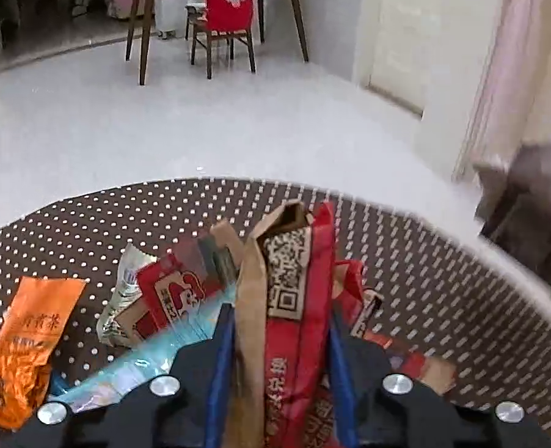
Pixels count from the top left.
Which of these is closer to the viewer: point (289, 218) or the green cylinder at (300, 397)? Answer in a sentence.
I can't find the green cylinder in this picture.

Give a pixel on a red printed wrapper, and its distance along the optical axis in cm.
(165, 294), 18.4 centimeters

Point to an orange tea packet, then give the depth in cm.
(27, 348), 18.6 centimeters

At what distance from the camera does point (187, 120) appear? Answer in a sentence.
The distance from the camera to point (187, 120) is 212.9 centimeters.

Any brown polka-dot table in view? Return a boolean.
true

